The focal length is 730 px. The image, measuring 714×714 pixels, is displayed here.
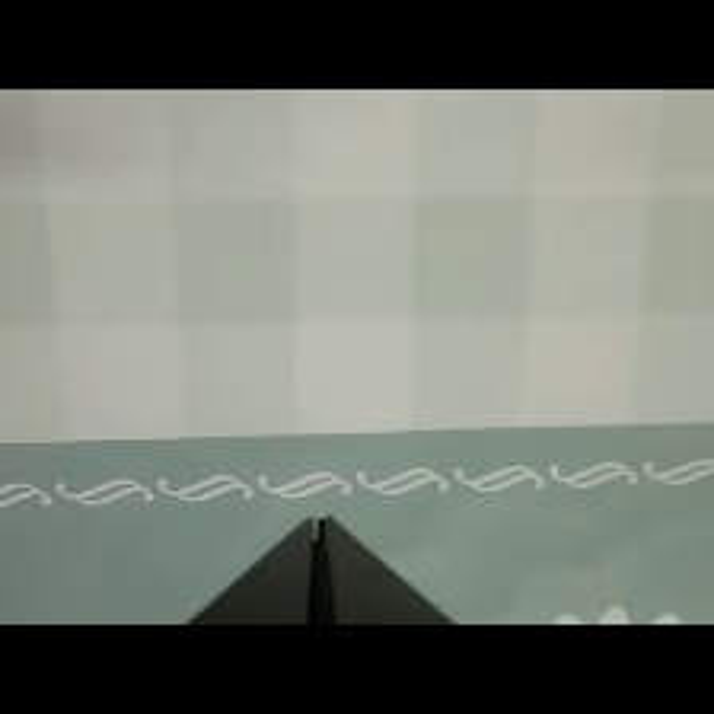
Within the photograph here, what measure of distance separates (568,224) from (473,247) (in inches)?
1.42

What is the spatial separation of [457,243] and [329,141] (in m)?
0.06

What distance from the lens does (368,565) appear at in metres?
0.16

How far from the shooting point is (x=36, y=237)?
251mm

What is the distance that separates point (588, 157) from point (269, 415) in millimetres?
148

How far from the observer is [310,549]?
172 mm

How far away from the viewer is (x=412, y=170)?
257 mm

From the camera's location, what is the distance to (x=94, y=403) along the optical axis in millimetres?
267

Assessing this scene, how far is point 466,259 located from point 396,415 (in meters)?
0.06

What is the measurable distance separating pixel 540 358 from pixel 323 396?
84 millimetres

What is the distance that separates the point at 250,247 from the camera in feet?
0.85

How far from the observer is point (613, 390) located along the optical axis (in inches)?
11.25

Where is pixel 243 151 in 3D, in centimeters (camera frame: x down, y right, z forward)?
(-8.4, -2.3, 25.0)

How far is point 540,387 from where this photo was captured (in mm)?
282

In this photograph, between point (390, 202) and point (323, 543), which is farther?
point (390, 202)

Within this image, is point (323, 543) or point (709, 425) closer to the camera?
point (323, 543)

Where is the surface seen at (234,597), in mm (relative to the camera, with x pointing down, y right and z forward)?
(39, -15, 142)

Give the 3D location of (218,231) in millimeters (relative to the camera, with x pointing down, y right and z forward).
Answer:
(-58, -32, 256)

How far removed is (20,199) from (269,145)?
0.09m

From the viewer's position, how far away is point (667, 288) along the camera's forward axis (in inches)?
10.92

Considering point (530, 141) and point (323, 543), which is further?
point (530, 141)
